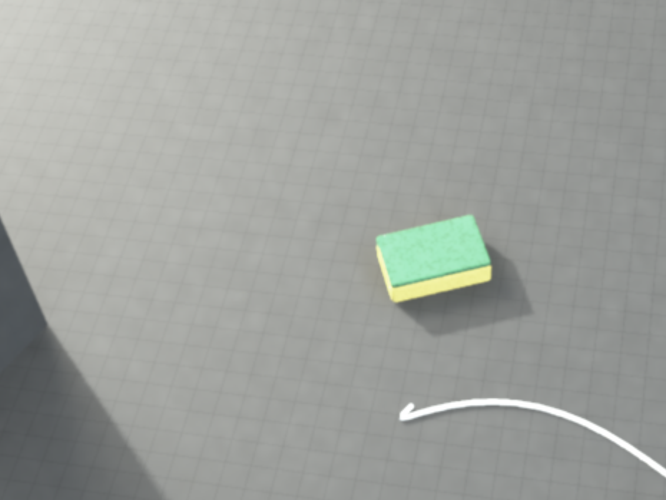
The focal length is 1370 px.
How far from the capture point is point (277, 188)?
1260 mm

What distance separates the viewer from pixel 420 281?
45.19 inches

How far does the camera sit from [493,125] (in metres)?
1.28

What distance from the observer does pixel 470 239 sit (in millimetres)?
1167

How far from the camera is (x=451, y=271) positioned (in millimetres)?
1148
